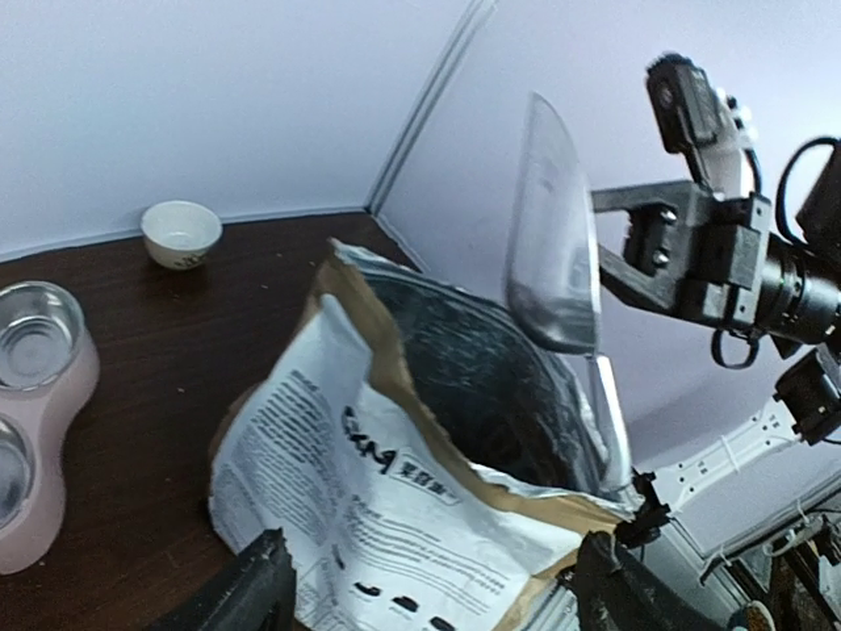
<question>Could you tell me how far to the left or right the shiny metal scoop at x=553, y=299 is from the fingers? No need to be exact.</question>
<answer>Right by 2in</answer>
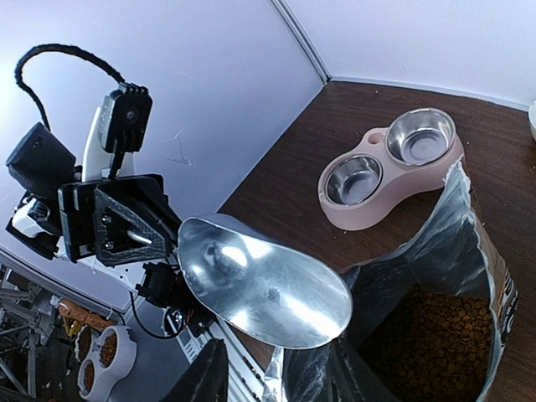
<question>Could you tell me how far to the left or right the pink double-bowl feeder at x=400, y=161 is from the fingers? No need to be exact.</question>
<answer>Right by 9in</answer>
